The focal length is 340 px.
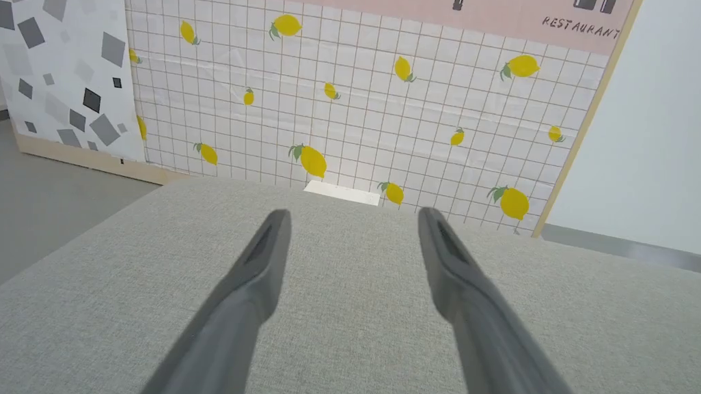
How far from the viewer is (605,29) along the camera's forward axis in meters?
0.729

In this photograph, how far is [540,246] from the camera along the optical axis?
441 mm

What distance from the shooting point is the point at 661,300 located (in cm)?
36.1

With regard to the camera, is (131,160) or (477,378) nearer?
(477,378)

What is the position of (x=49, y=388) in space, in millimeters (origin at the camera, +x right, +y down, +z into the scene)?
(-190, 121, 196)

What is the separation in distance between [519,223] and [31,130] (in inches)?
63.69

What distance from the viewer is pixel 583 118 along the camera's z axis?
0.812 metres

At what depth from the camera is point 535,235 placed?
0.957 metres

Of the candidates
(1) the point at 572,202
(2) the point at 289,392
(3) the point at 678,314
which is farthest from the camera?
(1) the point at 572,202

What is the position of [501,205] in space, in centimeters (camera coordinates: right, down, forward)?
(42.0, 2.3, 93.7)

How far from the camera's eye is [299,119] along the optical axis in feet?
3.026

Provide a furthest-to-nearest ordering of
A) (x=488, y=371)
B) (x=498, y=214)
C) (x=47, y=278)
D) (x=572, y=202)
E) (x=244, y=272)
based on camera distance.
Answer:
(x=572, y=202) → (x=498, y=214) → (x=47, y=278) → (x=244, y=272) → (x=488, y=371)

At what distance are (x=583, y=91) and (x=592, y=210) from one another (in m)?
0.463

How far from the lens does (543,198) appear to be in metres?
0.908

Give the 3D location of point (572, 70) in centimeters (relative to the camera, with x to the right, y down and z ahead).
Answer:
(51.4, -29.5, 77.2)

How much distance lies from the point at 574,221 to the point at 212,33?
123.3cm

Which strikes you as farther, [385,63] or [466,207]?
[466,207]

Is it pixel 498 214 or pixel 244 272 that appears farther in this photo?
pixel 498 214

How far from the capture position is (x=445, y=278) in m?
0.083

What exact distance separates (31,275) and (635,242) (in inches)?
57.95

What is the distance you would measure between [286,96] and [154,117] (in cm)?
43.3

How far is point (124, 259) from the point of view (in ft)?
1.011

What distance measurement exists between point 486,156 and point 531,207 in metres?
0.201
